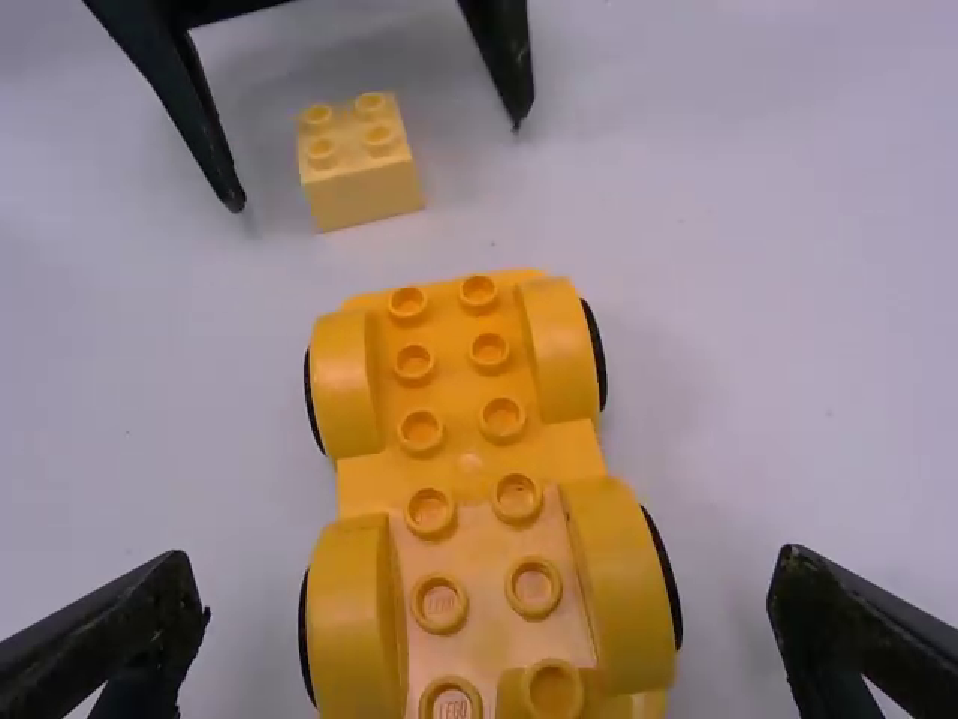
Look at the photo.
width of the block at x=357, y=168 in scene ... 3.2 centimeters
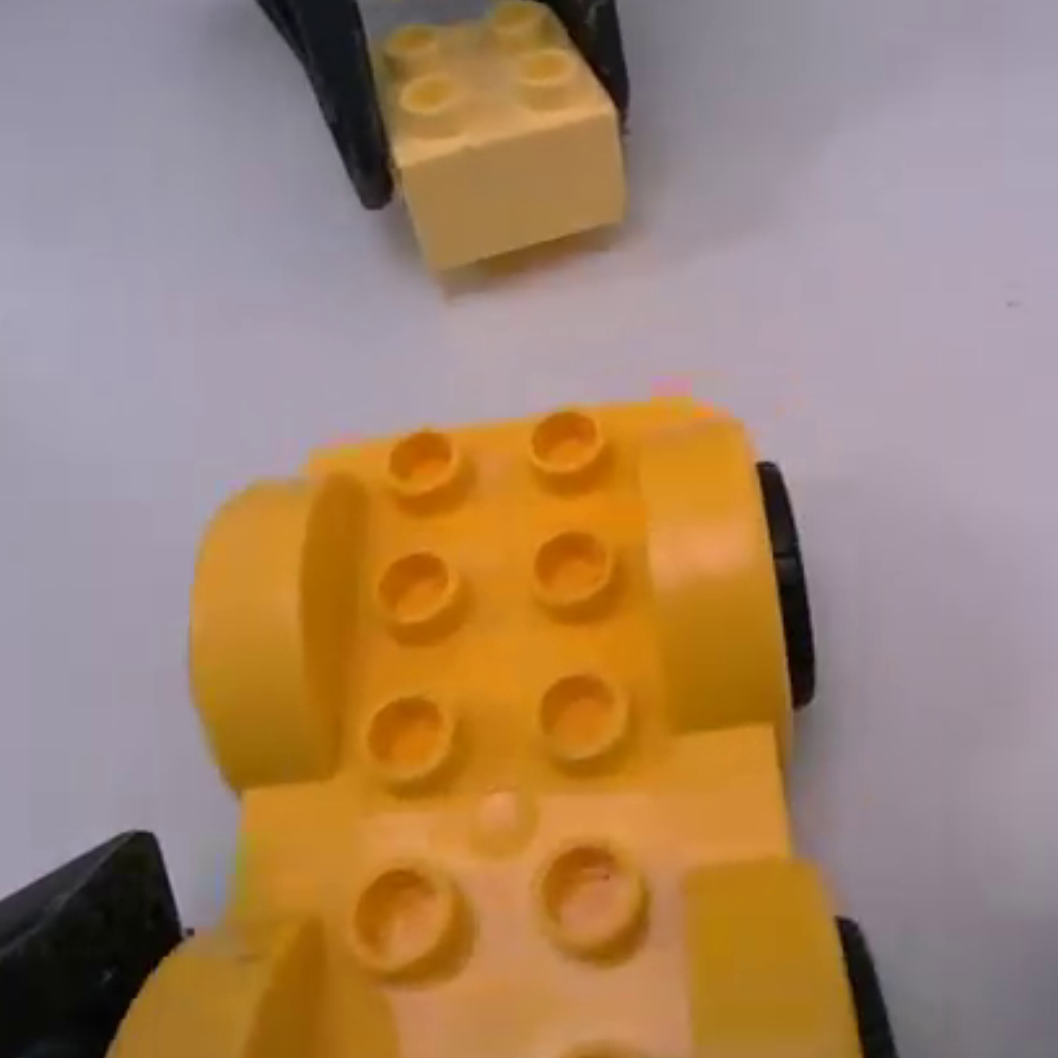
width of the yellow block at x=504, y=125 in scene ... 3.2 centimeters
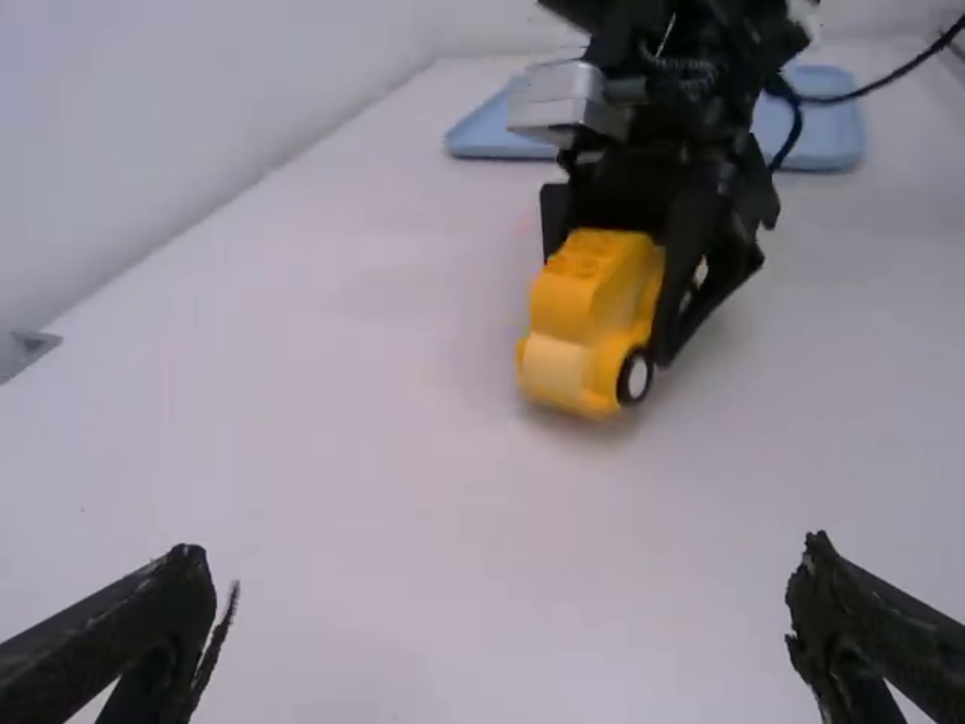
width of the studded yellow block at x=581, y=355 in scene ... 5.4 centimeters
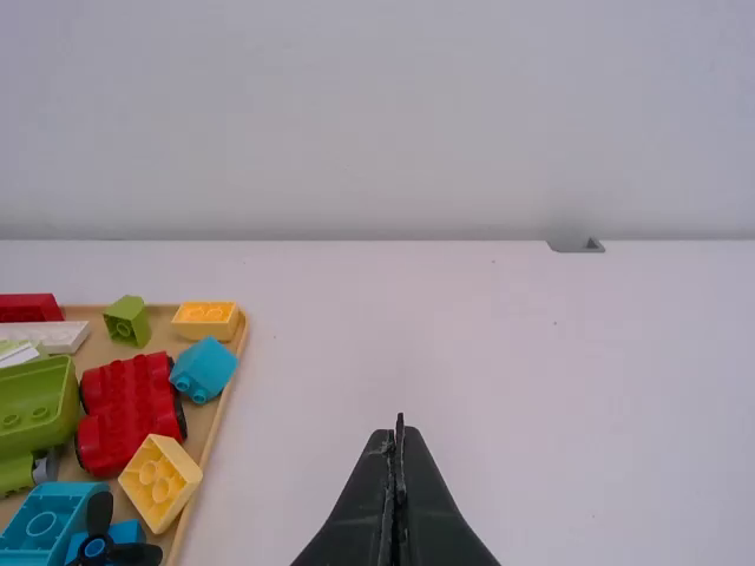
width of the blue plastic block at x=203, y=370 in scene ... 4.4 centimeters
